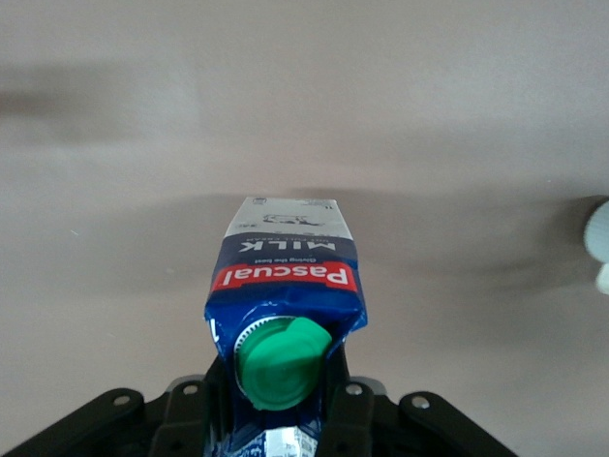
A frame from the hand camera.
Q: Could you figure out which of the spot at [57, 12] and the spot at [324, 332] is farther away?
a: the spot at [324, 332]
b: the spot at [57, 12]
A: b
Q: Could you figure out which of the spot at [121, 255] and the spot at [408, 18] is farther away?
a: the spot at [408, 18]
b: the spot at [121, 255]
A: b
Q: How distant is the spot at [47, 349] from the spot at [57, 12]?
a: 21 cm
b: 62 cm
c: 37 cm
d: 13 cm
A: c
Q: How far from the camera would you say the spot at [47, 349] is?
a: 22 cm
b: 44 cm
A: b
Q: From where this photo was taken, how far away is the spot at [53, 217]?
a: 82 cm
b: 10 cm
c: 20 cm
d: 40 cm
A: d
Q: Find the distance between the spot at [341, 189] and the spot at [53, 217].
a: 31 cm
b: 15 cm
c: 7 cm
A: a
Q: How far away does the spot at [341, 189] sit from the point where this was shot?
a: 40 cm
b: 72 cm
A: a
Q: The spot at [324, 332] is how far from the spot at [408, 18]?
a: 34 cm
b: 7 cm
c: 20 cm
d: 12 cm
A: a
